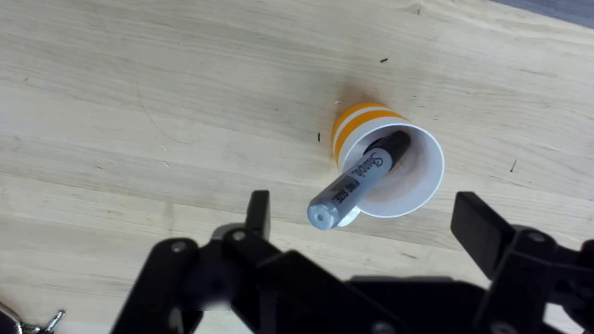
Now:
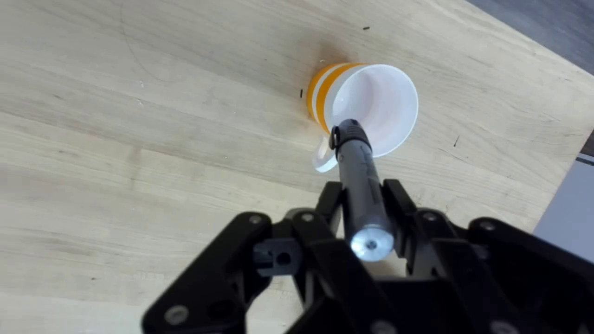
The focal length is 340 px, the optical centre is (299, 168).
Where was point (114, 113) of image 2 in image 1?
[146, 176]
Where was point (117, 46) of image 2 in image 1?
[138, 118]
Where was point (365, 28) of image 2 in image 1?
[383, 60]
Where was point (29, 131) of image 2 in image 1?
[82, 198]
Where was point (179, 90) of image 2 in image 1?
[198, 149]
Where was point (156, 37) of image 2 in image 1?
[171, 105]
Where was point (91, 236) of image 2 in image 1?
hidden
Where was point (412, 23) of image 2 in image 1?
[441, 45]
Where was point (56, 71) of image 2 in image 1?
[94, 147]
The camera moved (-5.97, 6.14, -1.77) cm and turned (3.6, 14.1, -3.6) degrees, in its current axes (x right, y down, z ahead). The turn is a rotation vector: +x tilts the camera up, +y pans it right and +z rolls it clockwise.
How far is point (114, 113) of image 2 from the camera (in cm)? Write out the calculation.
In image 1: (146, 176)
Lens distortion: small
With the camera's turn undone = (146, 176) rotated by (-3.6, -14.1, 3.6) degrees = (29, 186)
Parallax in x = 29 - 114 = -85 px
Pixels from centre = 29 - 299 = -270 px
Depth = (focal length * move right - pixels from centre * move ahead) / parallax = (340 * (-5.97) - (-270) * (-1.77)) / (-85) = (-2029.8 - 477.9) / (-85) = -2507.7 / (-85) = 29.5 cm
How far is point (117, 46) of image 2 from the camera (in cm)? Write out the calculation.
In image 1: (138, 118)
Lens distortion: small
With the camera's turn undone = (138, 118) rotated by (-3.6, -14.1, 3.6) degrees = (25, 119)
Parallax in x = 25 - 117 = -92 px
Pixels from centre = 25 - 299 = -274 px
Depth = (focal length * move right - pixels from centre * move ahead) / parallax = (340 * (-5.97) - (-274) * (-1.77)) / (-92) = (-2029.8 - 484.98) / (-92) = -2514.78 / (-92) = 27.3 cm
